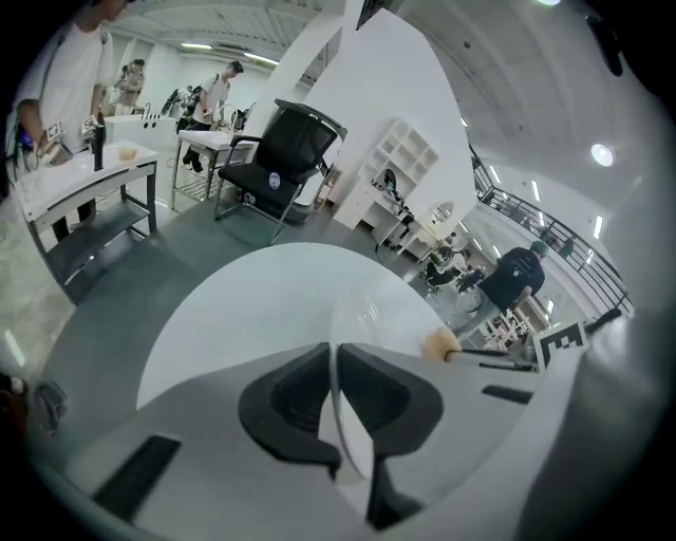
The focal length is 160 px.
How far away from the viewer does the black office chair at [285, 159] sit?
~101.9 cm
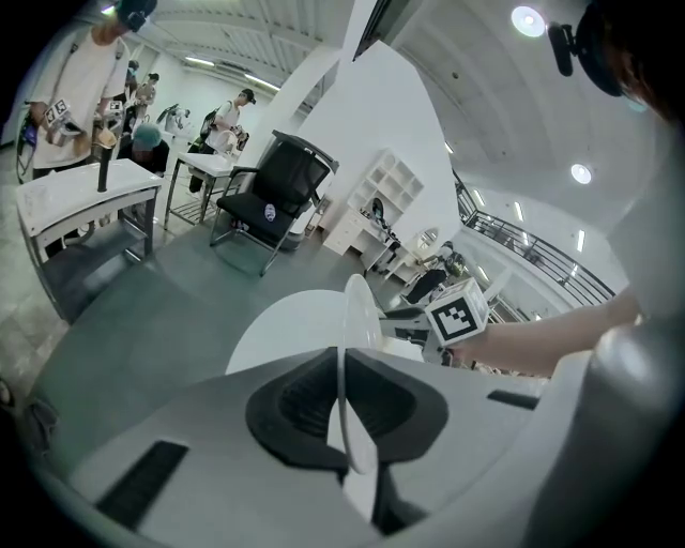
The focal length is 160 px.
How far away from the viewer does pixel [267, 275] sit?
~126.7 cm
